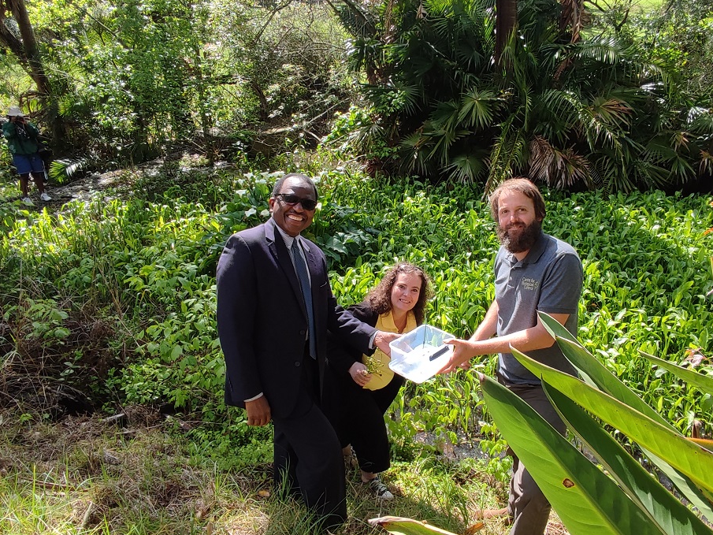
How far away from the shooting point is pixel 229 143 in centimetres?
944

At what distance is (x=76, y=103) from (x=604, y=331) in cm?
1041

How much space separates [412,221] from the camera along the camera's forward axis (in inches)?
237

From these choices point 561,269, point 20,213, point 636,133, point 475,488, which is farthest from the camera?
point 636,133

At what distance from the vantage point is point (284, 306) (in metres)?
2.70

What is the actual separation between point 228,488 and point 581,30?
9.17 meters

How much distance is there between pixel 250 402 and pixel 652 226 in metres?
4.46

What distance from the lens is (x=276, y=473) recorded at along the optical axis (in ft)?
9.91

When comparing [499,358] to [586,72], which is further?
[586,72]

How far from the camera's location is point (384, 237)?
18.7ft

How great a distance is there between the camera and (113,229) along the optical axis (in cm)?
580

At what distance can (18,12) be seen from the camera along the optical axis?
42.1 feet

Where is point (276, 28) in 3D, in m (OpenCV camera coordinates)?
(-1.56, -4.76, 11.92)

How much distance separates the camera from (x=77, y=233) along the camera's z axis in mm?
5708

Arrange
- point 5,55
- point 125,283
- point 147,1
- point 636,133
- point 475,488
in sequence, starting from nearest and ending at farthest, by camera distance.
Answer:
point 475,488 → point 125,283 → point 636,133 → point 147,1 → point 5,55

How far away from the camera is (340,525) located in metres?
2.82

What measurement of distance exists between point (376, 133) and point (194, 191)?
2559 millimetres

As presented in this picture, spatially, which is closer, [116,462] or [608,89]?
[116,462]

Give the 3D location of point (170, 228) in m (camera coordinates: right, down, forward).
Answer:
(-1.79, -0.38, 5.90)

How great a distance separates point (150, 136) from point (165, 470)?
6615 mm

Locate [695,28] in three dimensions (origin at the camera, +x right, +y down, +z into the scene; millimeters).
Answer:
(5228, -3676, 8734)

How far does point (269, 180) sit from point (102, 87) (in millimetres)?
3508

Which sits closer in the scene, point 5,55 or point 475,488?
point 475,488
